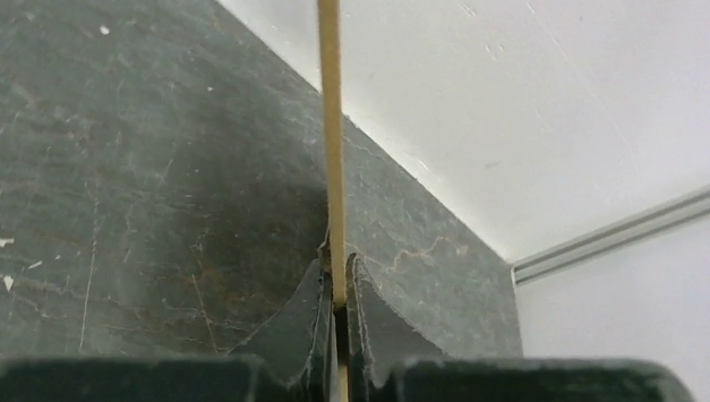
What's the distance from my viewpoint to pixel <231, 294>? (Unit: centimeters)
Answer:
37.2
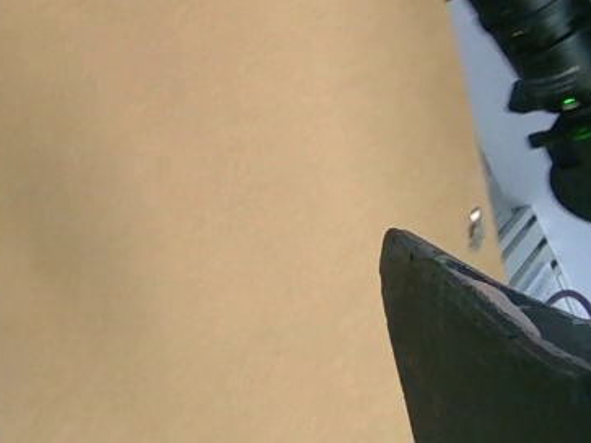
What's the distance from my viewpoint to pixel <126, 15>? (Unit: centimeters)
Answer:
25.7
